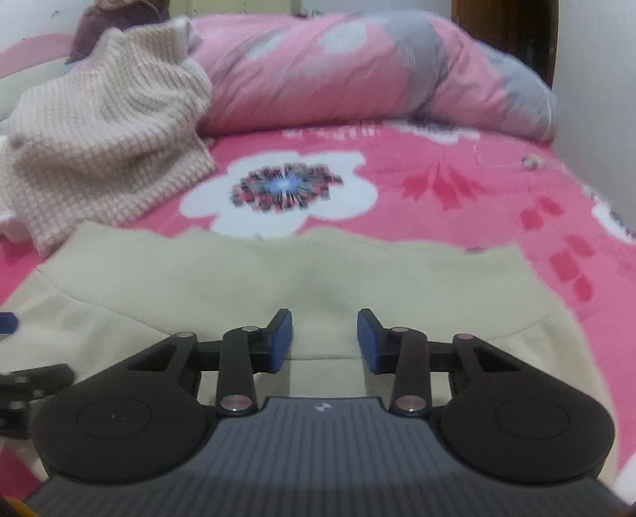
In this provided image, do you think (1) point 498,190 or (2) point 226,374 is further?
(1) point 498,190

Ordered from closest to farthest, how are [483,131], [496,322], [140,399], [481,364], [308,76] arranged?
[140,399]
[481,364]
[496,322]
[308,76]
[483,131]

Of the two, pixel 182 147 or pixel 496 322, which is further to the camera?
pixel 182 147

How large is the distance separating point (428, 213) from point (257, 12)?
2.032m

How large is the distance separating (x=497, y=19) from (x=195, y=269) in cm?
245.3

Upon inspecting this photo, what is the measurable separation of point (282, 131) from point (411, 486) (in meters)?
0.553

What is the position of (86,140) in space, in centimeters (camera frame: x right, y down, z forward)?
(-29.9, -13.3, 27.0)

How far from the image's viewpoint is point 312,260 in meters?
0.193

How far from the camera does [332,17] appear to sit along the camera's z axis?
19.45 inches

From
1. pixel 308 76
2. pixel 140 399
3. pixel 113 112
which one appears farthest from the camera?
pixel 308 76

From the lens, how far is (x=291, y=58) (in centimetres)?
45.4

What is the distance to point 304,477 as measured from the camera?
3.7 centimetres

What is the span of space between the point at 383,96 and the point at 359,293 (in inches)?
18.67

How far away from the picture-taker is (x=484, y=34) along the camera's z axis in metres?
1.455

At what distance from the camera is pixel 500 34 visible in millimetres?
1474

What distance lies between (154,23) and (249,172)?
2.730 feet

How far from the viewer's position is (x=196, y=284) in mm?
183

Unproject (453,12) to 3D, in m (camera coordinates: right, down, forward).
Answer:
(0.840, -1.499, 1.323)

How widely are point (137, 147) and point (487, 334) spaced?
42.1 cm

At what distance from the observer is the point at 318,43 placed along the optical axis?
1.495 ft

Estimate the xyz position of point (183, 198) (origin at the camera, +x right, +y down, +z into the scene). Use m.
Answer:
(-0.183, -0.063, 0.360)

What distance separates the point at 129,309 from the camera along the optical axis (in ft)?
0.549
